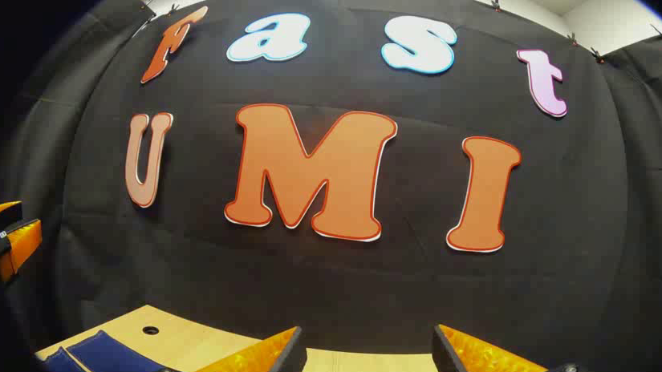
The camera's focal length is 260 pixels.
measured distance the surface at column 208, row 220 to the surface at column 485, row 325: 76.6 cm
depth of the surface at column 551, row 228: 46.5 cm
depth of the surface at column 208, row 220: 53.3 cm
